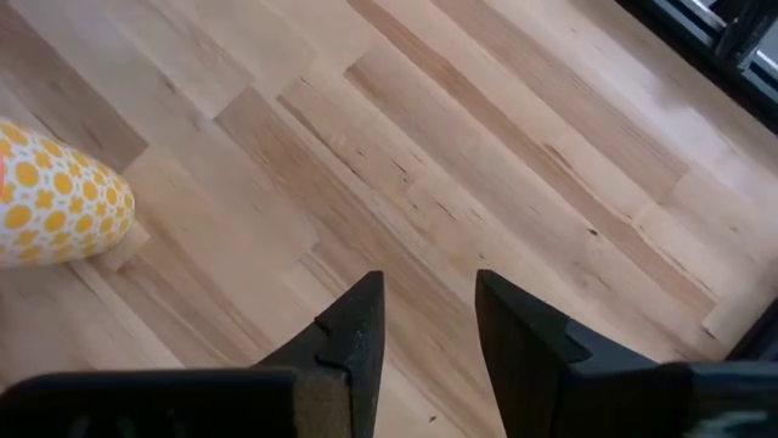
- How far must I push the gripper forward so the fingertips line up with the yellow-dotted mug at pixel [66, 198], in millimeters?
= 110
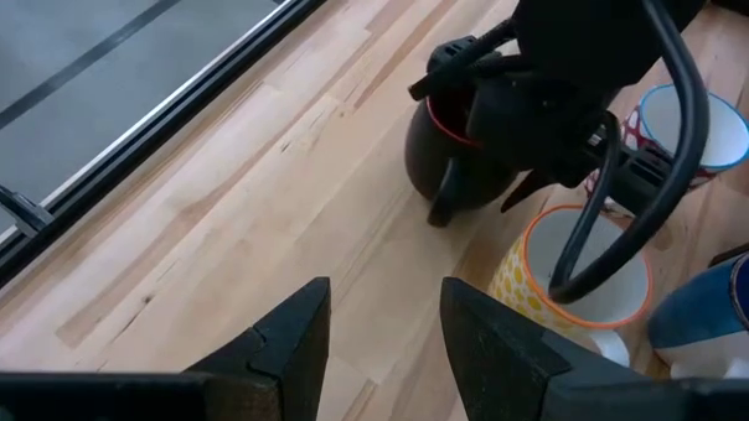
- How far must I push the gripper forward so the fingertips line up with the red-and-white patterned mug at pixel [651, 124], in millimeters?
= 253
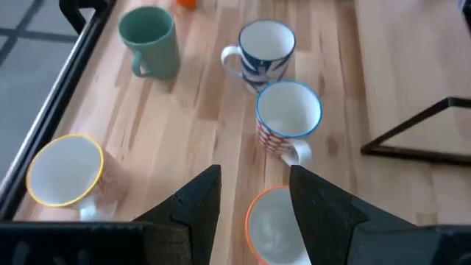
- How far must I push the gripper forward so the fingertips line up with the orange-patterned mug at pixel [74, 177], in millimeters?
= 142
